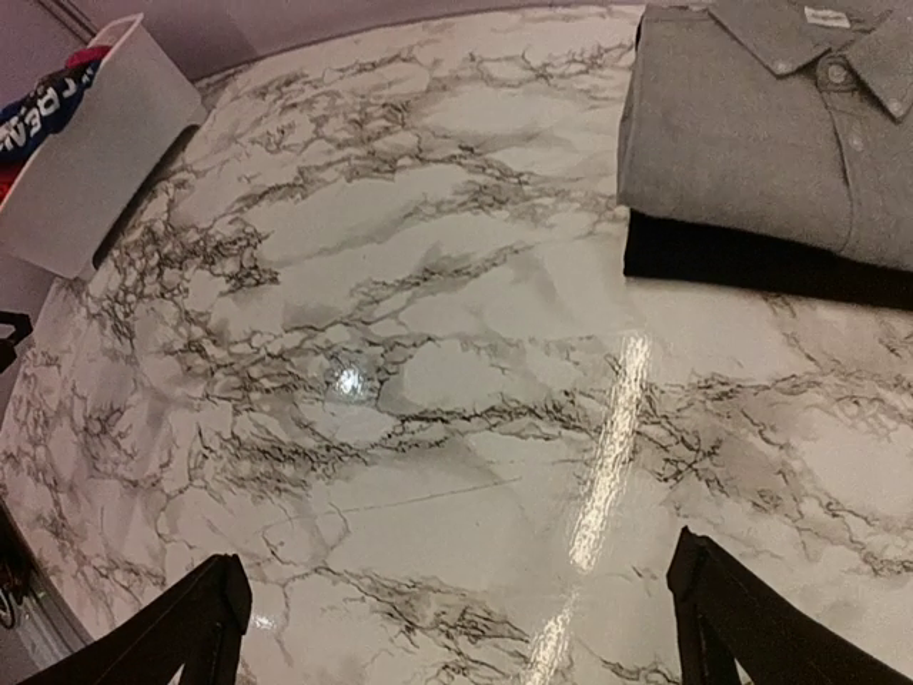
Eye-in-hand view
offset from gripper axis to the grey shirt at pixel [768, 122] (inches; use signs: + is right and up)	6.9, 4.0
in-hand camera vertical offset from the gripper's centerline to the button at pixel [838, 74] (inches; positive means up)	5.6
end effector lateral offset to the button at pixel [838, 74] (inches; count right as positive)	9.3
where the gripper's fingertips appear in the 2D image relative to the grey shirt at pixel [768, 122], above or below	below
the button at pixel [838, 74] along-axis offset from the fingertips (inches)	7.4
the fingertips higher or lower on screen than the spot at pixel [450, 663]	higher
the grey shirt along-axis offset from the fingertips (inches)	7.0
